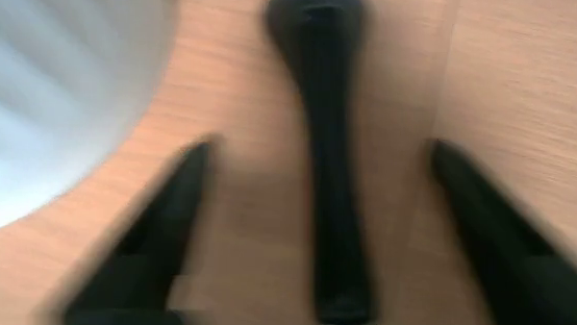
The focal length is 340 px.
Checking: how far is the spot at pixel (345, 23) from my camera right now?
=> 15.5 cm or so.
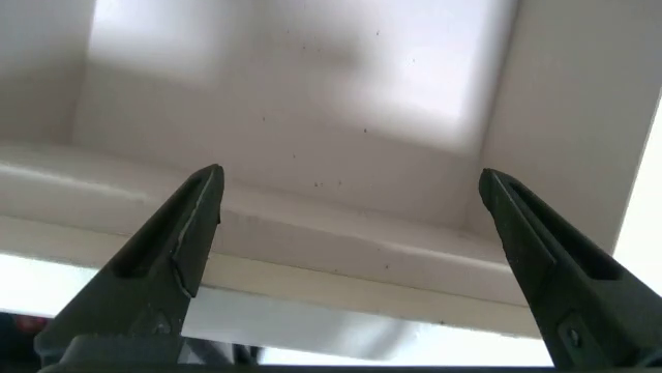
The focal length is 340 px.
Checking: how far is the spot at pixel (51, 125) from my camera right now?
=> 22.5 cm or so.
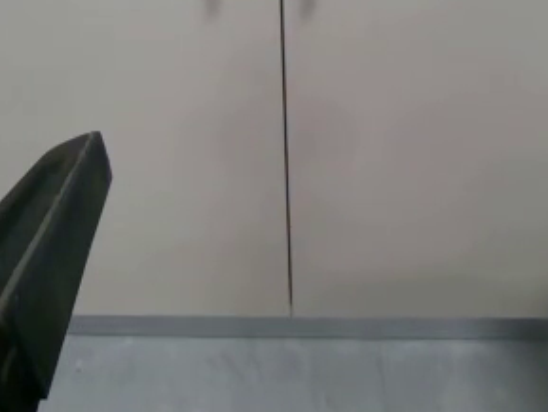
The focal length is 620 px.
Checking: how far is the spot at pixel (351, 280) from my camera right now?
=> 75.6 cm or so.
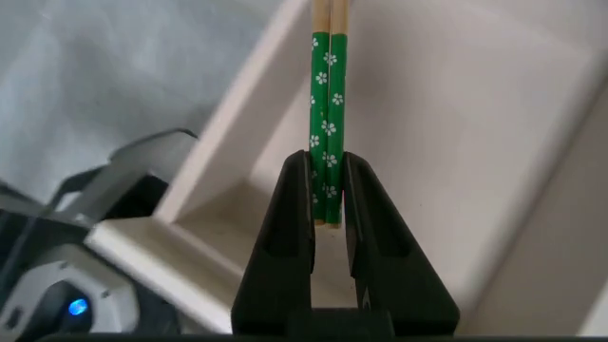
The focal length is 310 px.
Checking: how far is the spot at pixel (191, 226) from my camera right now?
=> 30.1 cm or so.
